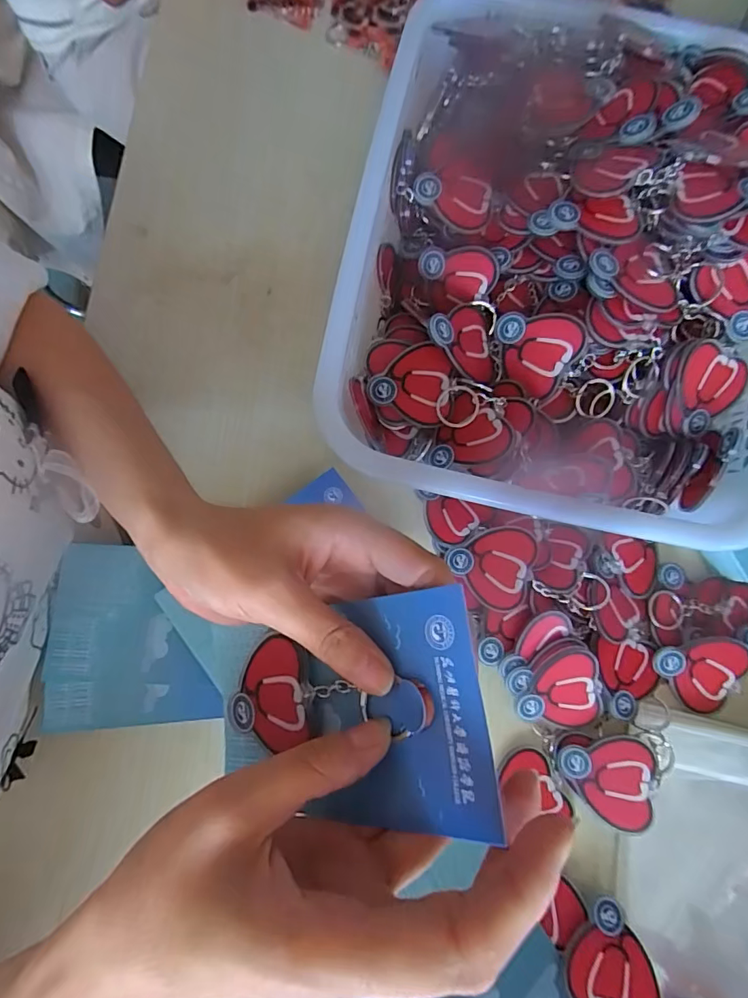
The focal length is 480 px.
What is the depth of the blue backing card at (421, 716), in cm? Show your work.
Opposite edges: (423, 589), (423, 835)
Actual span: about 9.2 cm
Apparent span = 835 - 589 = 246 px
Distance from the camera = focal length * actual span / apparent span = 480 * 9.2 / 246 = 18.0 cm
